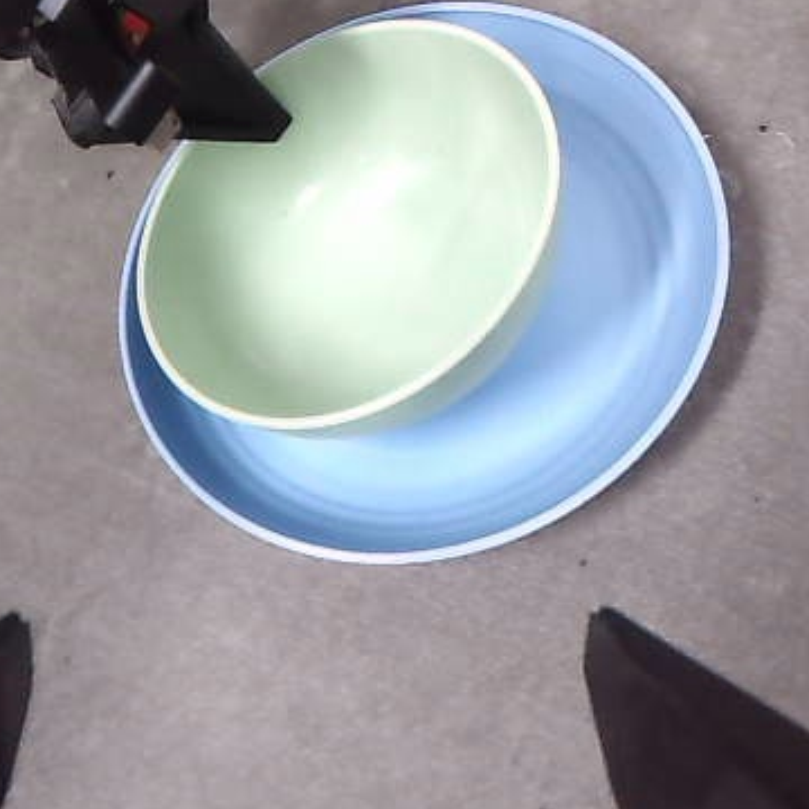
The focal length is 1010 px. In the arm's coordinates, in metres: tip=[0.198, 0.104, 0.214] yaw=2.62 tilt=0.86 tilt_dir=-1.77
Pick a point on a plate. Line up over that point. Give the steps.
Plate: pixel (601, 383)
Where the gripper would land: (540, 777)
Error right in the picture ≈ 0.030 m
Error up in the picture ≈ 0.116 m
Picture right, in the arm's axes = (cos(yaw), sin(yaw)) = (cos(2.62), sin(2.62)) = (-0.867, 0.498)
Picture up, in the arm's axes = (-sin(yaw), cos(yaw)) = (-0.498, -0.867)
Move = error right · picture right + error up · picture up = 0.030 · (-0.867, 0.498) + 0.116 · (-0.498, -0.867) = (-0.084, -0.086) m
New position = tip + move = (0.198, 0.104) + (-0.084, -0.086) = (0.114, 0.018) m
Distance to move = √((-0.084)² + (-0.086)²) = 0.120 m
Lined up before moving (within 0.02 m)? 0.120 ≥ 0.02, so no
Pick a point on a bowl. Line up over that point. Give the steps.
Bowl: pixel (344, 225)
Where the gripper would land: (540, 777)
Error right in the picture ≈ -0.048 m
Error up in the picture ≈ 0.181 m
Picture right, in the arm's axes = (cos(yaw), sin(yaw)) = (cos(2.62), sin(2.62)) = (-0.867, 0.498)
Picture up, in the arm's axes = (-sin(yaw), cos(yaw)) = (-0.498, -0.867)
Move = error right · picture right + error up · picture up = -0.048 · (-0.867, 0.498) + 0.181 · (-0.498, -0.867) = (-0.049, -0.181) m
New position = tip + move = (0.198, 0.104) + (-0.049, -0.181) = (0.149, -0.077) m
Distance to move = √((-0.049)² + (-0.181)²) = 0.188 m
Lined up before moving (within 0.02 m)? 0.188 ≥ 0.02, so no
